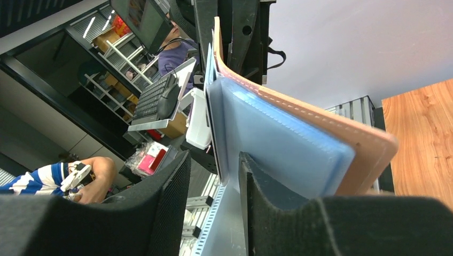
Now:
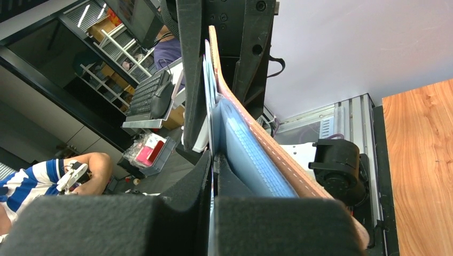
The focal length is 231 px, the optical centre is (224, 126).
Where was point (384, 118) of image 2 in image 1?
[384, 118]
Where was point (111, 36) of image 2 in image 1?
[115, 46]
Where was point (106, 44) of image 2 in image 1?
[110, 54]
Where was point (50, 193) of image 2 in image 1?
[56, 194]
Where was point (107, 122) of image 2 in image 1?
[109, 131]
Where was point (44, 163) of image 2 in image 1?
[49, 166]
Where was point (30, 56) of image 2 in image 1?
[36, 66]
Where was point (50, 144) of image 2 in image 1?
[52, 153]
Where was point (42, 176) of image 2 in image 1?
[47, 179]
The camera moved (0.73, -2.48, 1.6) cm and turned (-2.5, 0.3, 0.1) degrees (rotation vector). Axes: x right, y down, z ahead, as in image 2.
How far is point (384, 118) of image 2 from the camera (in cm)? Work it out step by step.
Same point in image 1: (384, 118)
Lens distortion: small
With the camera's turn undone = (384, 118) rotated by (2.5, -0.3, -0.1) degrees = (383, 108)
Shift in y = 108 - 118 = -10 px
Pixels from centre = 108 - 126 = -18 px
Depth = (focal length * move down - pixels from centre * move ahead) / shift = (231 * (-2.48) - (-18) * 1.6) / (-10) = (-572.88 - (-28.8)) / (-10) = -544.08 / (-10) = 54.4 cm
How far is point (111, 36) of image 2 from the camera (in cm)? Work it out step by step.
Same point in image 1: (115, 46)
Lens distortion: small
With the camera's turn undone = (115, 46) rotated by (2.5, -0.3, -0.1) degrees = (112, 35)
Shift in x = 112 - 111 = 1 px, too small to triangulate
Estimated depth ≈ 395.5 cm
